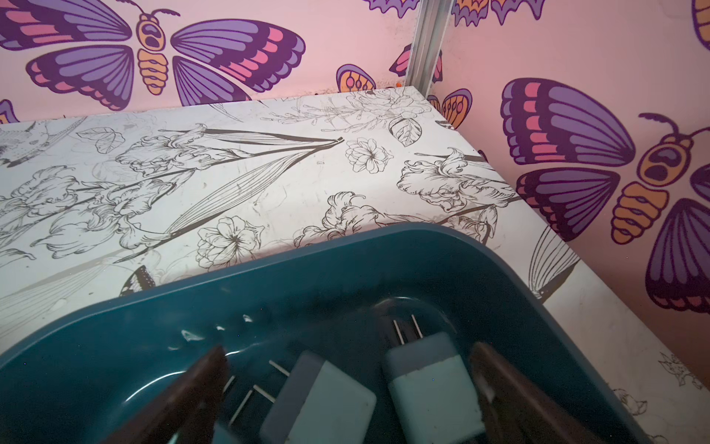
need to line the fingers up with the dark teal bin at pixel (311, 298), which way, left or right?
Answer:
left
how far forward must the claw go to be level with the dark teal bin
(Unit: centimetres) Leave out the unit.
Answer:
6.0
